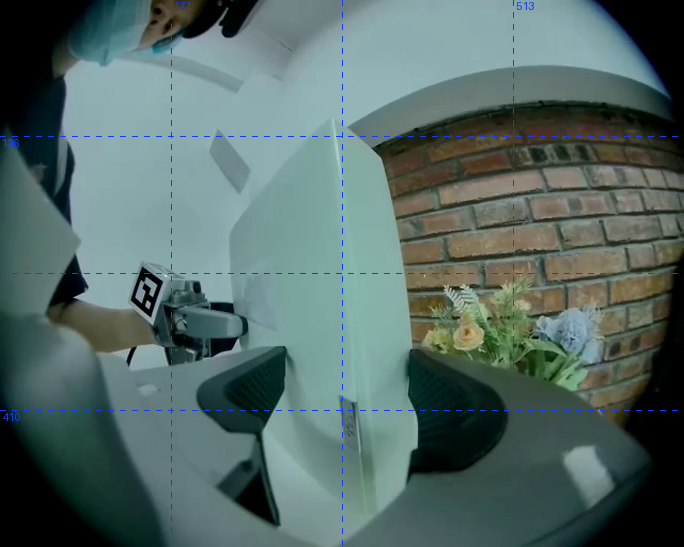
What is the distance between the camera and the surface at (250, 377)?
Somewhere near 53 mm.
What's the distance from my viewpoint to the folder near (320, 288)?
Close to 69 mm.
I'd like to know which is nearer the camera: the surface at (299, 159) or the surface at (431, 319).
Going with the surface at (299, 159).
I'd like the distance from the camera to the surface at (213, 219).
487 mm from the camera.
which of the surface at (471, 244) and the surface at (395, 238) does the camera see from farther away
It's the surface at (471, 244).
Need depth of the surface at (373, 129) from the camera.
That's 289 mm.
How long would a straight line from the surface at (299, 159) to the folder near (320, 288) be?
Around 76 mm.
